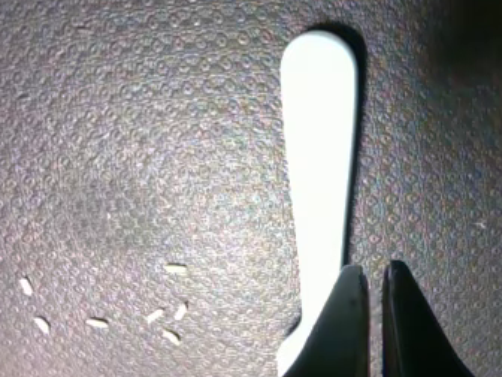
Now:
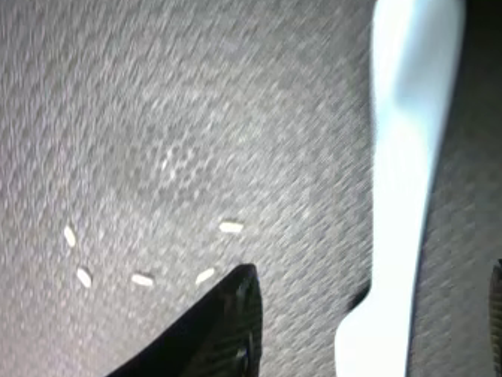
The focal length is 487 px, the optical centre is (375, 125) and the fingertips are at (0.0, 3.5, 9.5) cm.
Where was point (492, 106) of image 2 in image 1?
[400, 143]
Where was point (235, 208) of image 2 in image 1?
[176, 252]
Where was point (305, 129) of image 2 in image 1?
[233, 176]
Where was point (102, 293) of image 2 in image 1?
[60, 339]
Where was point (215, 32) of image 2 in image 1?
[144, 95]
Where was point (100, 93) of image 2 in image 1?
[46, 153]
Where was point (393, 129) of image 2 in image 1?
[311, 167]
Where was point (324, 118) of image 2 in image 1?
[251, 165]
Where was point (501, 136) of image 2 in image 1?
[411, 171]
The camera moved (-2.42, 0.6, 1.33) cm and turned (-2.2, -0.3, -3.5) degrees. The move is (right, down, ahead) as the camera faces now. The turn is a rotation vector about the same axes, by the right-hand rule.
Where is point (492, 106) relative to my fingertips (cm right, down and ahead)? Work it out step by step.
In image 1: (400, 143)
Lens distortion: small
Corrected for the turn = (400, 143) rotated by (2.2, 0.3, 3.5) degrees = (402, 126)
Shift in x = 402 - 492 = -90 px
Pixels from centre = 402 - 375 = 27 px
Depth = (focal length * move right - pixels from centre * move ahead) / shift = (487 * (-2.42) - 27 * 1.33) / (-90) = (-1178.54 - 35.91) / (-90) = -1214.45 / (-90) = 13.5 cm
Right of the camera = (x - centre x) * depth / focal length = (492 - 375) * 13.5 / 487 = 3.2 cm
Down from the camera = (y - centre y) * depth / focal length = (106 - 125) * 13.5 / 487 = -0.5 cm
From the fingertips = (right, down, depth) - fingertips = (3.2, -0.5, 13.5) - (0.0, 3.5, 9.5) = (3.2, -4.0, 4.0) cm
Between the fingers? no
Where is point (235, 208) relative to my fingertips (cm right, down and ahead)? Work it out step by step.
In image 1: (176, 252)
Lens distortion: small
Corrected for the turn = (176, 252) rotated by (2.2, 0.3, 3.5) degrees = (174, 220)
Shift in x = 174 - 235 = -61 px
Pixels from centre = 174 - 375 = -201 px
Depth = (focal length * move right - pixels from centre * move ahead) / shift = (487 * (-2.42) - (-201) * 1.33) / (-61) = (-1178.54 - (-267.33)) / (-61) = -911.21 / (-61) = 14.9 cm
Right of the camera = (x - centre x) * depth / focal length = (235 - 375) * 14.9 / 487 = -4.3 cm
Down from the camera = (y - centre y) * depth / focal length = (208 - 125) * 14.9 / 487 = 2.5 cm
From the fingertips = (right, down, depth) - fingertips = (-4.3, 2.5, 14.9) - (0.0, 3.5, 9.5) = (-4.3, -1.0, 5.4) cm
Between the fingers? no
